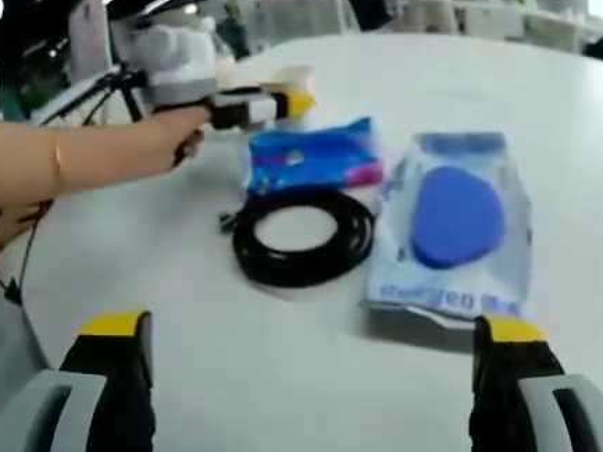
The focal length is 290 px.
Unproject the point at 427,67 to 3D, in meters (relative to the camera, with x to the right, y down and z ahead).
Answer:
(0.257, -0.315, 0.497)

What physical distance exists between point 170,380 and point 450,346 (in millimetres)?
177

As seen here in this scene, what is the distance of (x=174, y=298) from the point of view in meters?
0.216

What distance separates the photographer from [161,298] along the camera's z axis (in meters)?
0.218

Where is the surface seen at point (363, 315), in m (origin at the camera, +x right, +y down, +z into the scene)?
(0.039, 0.057, 0.179)

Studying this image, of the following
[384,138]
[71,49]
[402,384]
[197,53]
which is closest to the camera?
[402,384]

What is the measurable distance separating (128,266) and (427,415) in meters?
0.272

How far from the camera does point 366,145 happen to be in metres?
0.277

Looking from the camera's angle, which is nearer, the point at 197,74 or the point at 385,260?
the point at 385,260

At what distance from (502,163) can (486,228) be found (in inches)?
3.46

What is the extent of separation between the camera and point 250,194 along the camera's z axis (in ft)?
0.917

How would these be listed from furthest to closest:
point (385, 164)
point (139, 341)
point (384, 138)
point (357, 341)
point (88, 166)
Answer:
1. point (384, 138)
2. point (385, 164)
3. point (88, 166)
4. point (357, 341)
5. point (139, 341)

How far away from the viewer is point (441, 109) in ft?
1.167

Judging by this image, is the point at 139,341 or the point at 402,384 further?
the point at 402,384

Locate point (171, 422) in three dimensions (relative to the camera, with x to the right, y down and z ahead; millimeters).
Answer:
(-80, 126, 142)

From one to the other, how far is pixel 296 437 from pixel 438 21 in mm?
2798

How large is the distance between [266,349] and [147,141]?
19.0 centimetres

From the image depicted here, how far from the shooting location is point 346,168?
272mm

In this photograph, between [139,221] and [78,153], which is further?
[139,221]

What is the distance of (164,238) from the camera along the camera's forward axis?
271 millimetres

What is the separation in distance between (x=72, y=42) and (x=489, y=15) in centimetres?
313.1

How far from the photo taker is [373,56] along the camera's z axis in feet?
2.007

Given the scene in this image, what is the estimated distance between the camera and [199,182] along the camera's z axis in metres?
0.334
